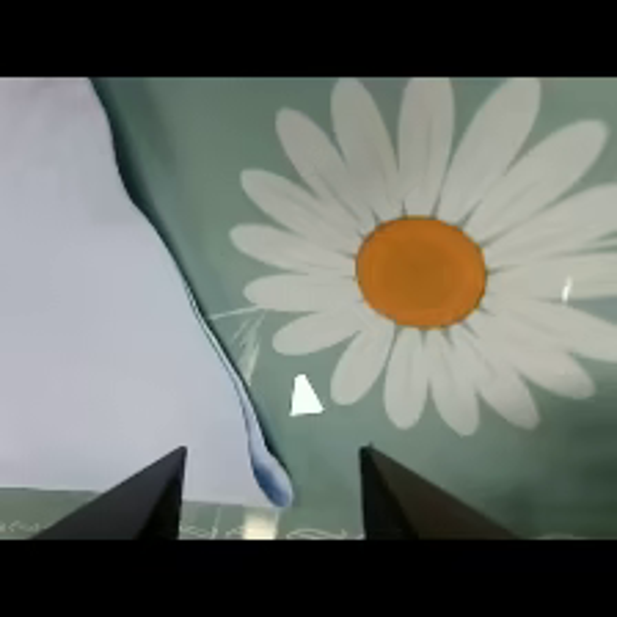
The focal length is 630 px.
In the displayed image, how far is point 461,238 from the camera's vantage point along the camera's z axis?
0.569ft

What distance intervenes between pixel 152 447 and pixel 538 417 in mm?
164

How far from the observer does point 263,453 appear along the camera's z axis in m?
0.256

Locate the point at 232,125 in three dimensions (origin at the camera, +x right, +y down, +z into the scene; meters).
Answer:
(-0.010, -0.063, 0.183)

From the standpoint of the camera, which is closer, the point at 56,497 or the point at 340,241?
the point at 340,241

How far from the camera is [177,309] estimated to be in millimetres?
231

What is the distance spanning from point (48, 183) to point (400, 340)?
0.436 feet

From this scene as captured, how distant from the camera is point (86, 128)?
203 mm

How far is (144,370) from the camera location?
25.7 centimetres

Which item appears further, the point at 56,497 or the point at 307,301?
the point at 56,497

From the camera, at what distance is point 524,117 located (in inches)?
5.97

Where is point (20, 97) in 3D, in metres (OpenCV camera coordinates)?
(-0.080, -0.080, 0.206)

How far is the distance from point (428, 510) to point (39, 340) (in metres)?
0.190

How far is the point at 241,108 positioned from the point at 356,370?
0.300 ft

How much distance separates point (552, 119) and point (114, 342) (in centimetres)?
17.5

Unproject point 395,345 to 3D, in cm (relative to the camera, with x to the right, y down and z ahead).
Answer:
(4.1, 0.1, 20.2)

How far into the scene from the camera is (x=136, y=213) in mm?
214

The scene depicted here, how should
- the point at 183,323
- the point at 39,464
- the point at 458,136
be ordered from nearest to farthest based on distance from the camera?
the point at 458,136 < the point at 183,323 < the point at 39,464

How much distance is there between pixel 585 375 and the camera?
0.595ft

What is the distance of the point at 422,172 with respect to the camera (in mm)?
168

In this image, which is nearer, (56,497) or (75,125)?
(75,125)

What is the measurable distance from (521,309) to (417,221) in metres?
0.039

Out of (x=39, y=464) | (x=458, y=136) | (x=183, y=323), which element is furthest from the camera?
(x=39, y=464)
